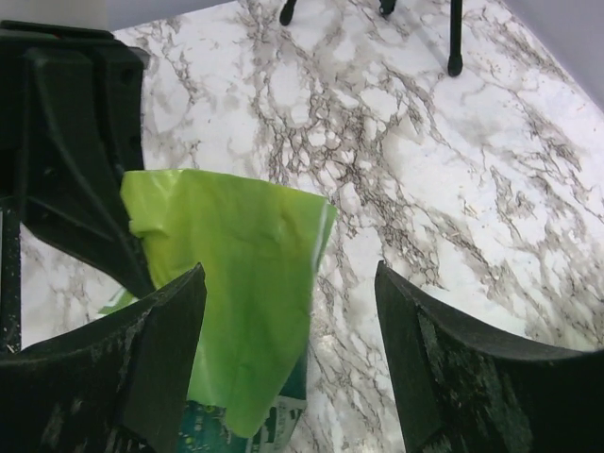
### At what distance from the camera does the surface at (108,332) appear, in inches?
around 3.4 in

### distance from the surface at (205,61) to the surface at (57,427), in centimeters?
around 53.6 cm

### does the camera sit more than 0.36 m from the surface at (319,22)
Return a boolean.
true

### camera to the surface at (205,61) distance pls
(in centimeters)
around 51.6 cm

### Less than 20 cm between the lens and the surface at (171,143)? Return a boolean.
false

